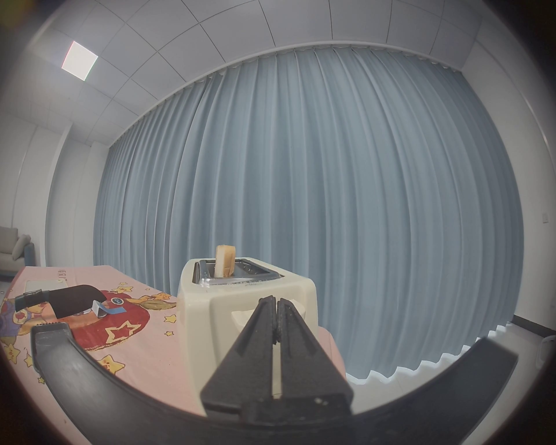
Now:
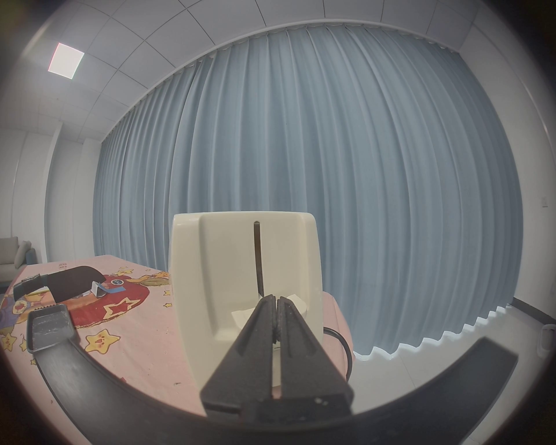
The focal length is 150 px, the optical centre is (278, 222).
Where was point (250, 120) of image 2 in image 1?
[256, 140]
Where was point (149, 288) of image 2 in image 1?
[150, 311]
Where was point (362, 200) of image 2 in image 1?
[364, 226]
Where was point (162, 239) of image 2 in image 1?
[162, 252]
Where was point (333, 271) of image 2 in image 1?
[332, 296]
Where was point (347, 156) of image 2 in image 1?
[351, 182]
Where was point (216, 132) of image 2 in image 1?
[222, 150]
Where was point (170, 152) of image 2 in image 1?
[176, 165]
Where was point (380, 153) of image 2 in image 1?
[384, 179]
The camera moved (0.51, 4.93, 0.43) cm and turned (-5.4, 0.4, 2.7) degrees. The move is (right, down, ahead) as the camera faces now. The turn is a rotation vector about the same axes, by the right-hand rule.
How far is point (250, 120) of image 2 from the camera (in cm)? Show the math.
Match in image 1: (256, 140)
Lens distortion: too large to triangulate
Estimated depth: about 87.1 cm
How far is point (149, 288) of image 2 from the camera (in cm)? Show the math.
Match in image 1: (150, 311)
Lens distortion: too large to triangulate
Estimated depth: about 29.0 cm
